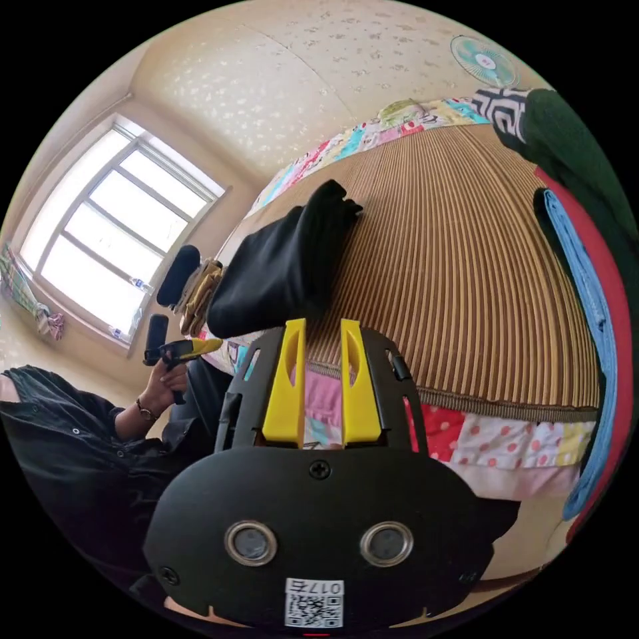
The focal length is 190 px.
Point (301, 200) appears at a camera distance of 56 cm.
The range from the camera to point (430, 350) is 15 cm.
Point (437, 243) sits 19 cm from the camera.
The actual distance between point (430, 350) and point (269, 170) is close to 199 cm.
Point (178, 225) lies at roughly 132 cm from the camera.
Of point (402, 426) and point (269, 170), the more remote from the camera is point (269, 170).
